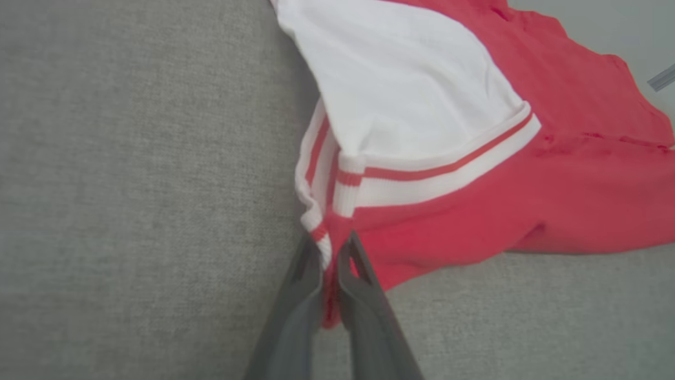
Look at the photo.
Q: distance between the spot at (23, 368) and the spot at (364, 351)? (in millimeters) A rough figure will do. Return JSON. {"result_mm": 86}
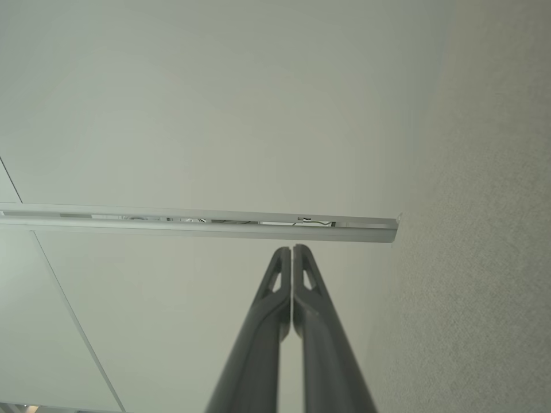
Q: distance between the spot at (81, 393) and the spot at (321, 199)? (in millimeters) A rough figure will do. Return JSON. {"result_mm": 1253}
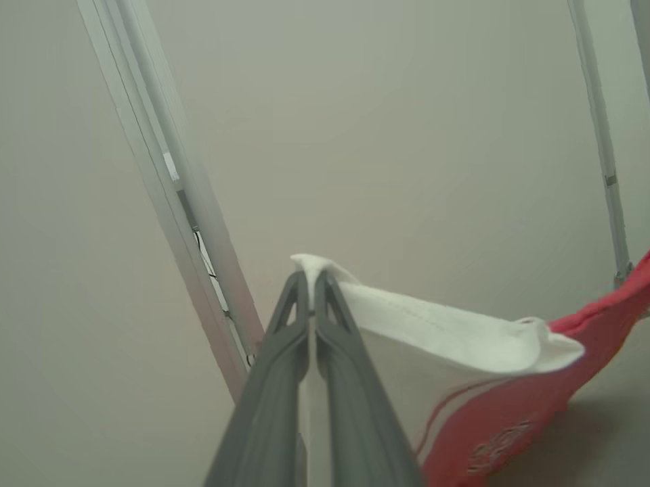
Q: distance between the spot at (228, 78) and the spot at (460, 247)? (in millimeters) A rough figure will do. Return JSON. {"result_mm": 509}
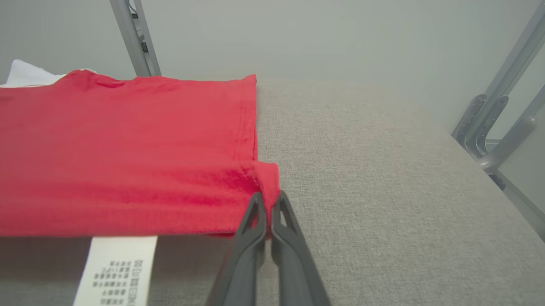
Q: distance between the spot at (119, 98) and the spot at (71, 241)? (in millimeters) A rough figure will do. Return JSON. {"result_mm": 167}
